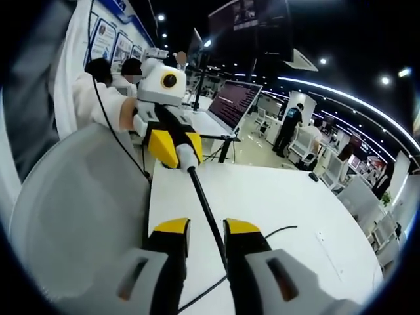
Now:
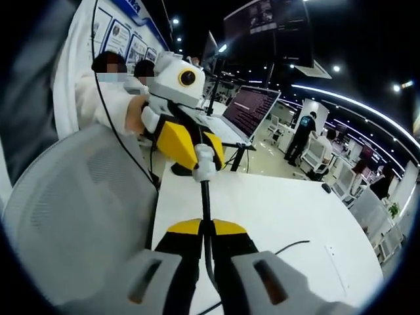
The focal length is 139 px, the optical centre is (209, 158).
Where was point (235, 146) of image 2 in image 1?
[221, 138]
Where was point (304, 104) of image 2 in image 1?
[291, 95]
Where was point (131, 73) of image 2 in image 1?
[117, 71]
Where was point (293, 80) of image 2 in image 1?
[279, 72]
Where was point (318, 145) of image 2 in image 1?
[305, 135]
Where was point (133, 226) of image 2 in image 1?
[130, 217]
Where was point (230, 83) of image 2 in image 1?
[216, 77]
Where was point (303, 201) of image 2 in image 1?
[290, 188]
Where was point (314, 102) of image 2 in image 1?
[300, 94]
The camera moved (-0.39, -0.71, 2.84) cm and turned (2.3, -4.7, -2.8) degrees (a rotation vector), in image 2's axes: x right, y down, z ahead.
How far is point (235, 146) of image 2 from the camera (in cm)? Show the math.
Match in image 1: (221, 138)
Lens distortion: small
With the camera's turn undone = (221, 138) rotated by (-2.3, 4.7, 2.8) degrees = (233, 144)
Shift in x = 233 − 235 = -2 px, too small to triangulate
Depth by eye ≈ 51.4 cm
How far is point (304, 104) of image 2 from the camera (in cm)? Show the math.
Match in image 1: (291, 95)
Lens distortion: too large to triangulate
Depth by eye ≈ 437.8 cm
